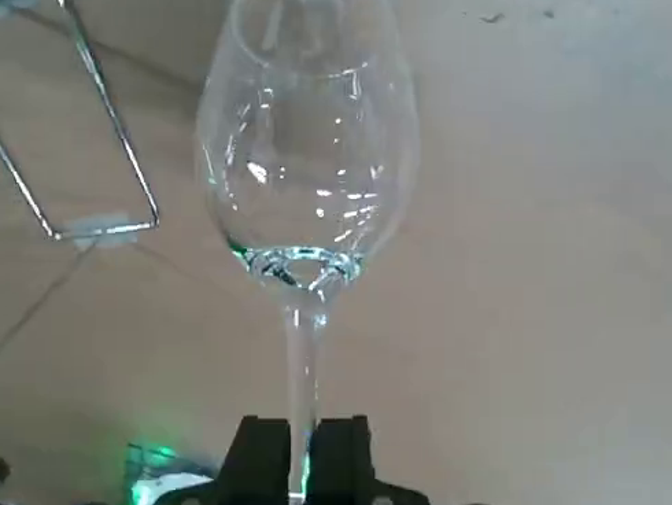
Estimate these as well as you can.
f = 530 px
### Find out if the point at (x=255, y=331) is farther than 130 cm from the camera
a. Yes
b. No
b.

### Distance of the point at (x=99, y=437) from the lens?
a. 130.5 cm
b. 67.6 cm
b.

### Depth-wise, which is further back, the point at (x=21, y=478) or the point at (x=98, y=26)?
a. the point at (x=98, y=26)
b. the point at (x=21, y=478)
b.

